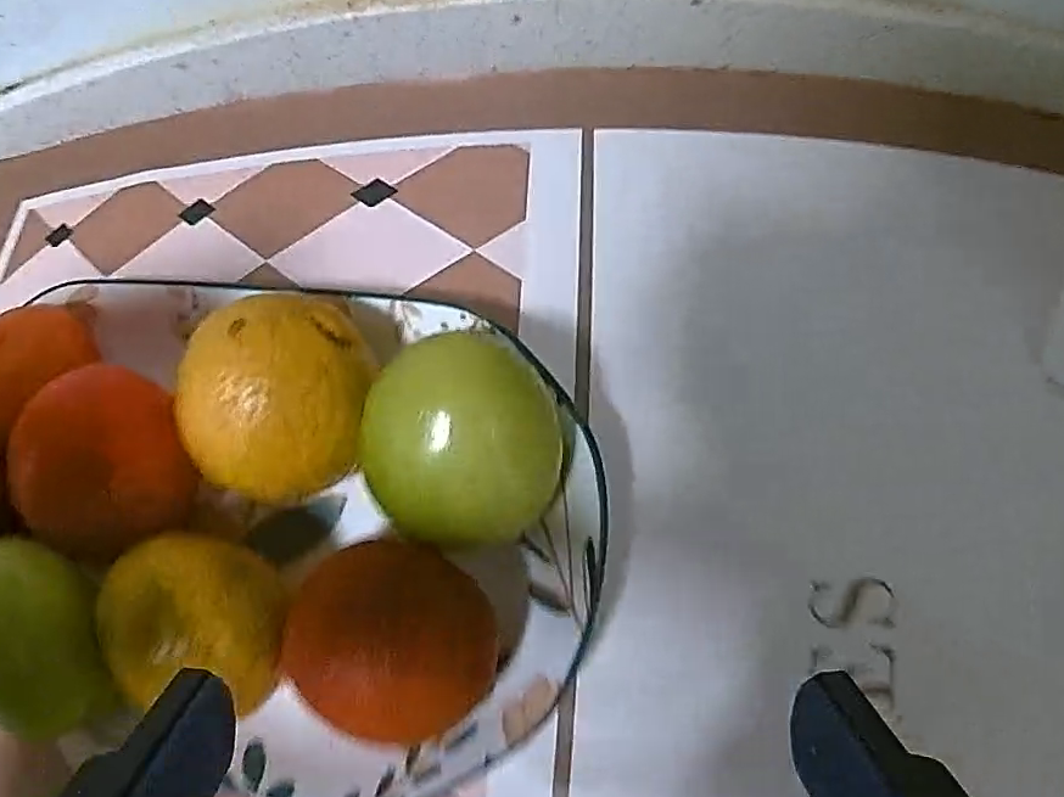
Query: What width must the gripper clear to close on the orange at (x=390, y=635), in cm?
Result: 5
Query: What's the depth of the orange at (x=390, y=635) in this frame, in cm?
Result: 17
